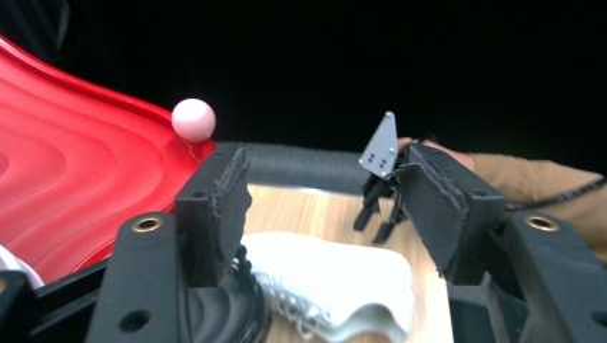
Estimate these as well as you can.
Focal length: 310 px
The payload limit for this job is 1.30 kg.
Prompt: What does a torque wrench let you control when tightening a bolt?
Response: The tightening torque applied

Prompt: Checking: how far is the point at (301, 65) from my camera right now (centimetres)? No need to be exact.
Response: 101 cm, roughly.

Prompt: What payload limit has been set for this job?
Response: The payload limit is 1.30 kg.

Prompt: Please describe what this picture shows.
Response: Dark gripper jaws frame a light wooden surface with a white object on it, a red plastic item and a small pink ball to the left, and another gripper-like device with a metal plate on the right.

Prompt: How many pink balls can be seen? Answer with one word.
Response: One

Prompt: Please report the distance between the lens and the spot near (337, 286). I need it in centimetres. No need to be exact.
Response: 38 cm or so.

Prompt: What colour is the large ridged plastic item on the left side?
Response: Bright red

